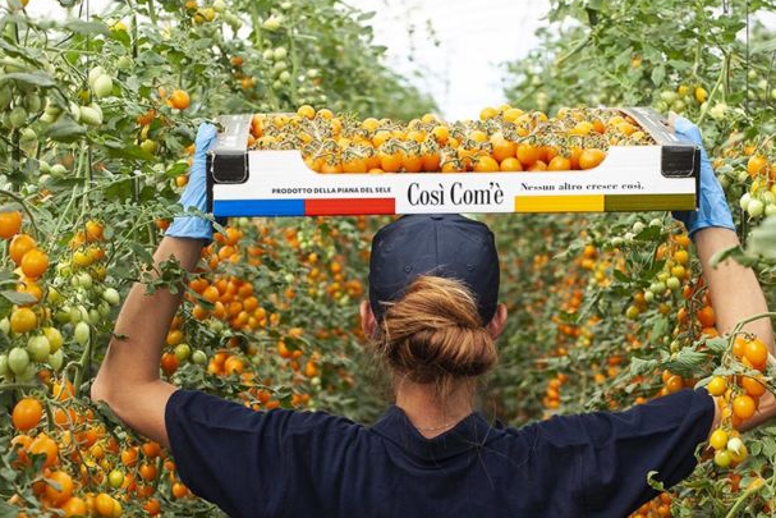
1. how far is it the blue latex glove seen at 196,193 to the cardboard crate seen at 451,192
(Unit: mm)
My estimate is 357 mm.
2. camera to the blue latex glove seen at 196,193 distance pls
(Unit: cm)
Maybe 277.1 cm.
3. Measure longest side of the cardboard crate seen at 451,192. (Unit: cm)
That's around 61.9 cm.
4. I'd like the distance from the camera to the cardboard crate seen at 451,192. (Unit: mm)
It's 2657 mm away.
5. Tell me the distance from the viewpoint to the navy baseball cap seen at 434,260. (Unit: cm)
Looks like 273.9 cm.
